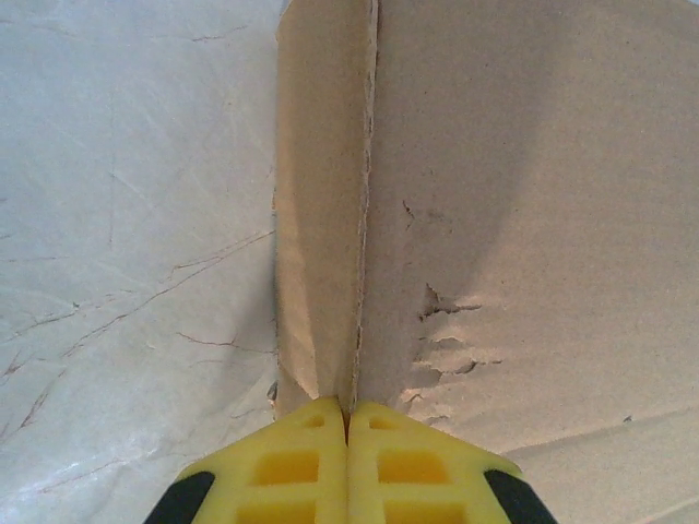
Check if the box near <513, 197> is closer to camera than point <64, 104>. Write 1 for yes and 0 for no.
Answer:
0
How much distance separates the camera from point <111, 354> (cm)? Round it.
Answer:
It's about 10 cm away.
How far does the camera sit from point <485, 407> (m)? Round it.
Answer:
It's 0.15 m away.
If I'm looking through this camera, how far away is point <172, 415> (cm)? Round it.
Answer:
It's roughly 11 cm from the lens.
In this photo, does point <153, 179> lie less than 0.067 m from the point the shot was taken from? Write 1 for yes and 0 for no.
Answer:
0
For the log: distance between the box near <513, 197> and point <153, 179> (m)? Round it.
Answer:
Looks like 0.11 m.
